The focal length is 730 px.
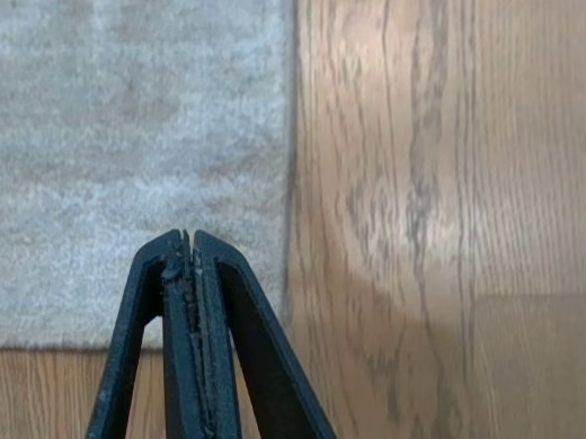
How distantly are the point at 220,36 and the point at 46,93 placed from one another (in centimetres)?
14.3

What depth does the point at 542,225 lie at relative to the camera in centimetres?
63.2

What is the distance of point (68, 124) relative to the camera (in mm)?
564

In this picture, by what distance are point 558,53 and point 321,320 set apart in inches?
10.91

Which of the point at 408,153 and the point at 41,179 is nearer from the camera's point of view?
the point at 41,179

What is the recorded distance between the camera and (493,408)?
0.616 metres

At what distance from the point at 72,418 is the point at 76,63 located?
285 millimetres

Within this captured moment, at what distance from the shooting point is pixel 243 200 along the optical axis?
0.578 m

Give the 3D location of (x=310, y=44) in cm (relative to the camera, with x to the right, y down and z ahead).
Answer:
(1.0, -13.7, 61.2)

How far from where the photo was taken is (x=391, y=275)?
0.610 m

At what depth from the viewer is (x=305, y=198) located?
603mm

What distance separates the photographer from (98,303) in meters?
0.552

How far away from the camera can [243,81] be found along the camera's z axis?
58.7 centimetres

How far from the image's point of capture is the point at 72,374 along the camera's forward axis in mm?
560

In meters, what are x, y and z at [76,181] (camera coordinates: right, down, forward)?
(-0.170, -0.031, 0.561)

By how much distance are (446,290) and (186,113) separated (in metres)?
0.249

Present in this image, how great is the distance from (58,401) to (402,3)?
41.9 cm

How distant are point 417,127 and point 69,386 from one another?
1.134 ft

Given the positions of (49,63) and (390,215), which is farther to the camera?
(390,215)

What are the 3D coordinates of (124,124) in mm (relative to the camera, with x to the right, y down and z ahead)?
(-132, -75, 571)
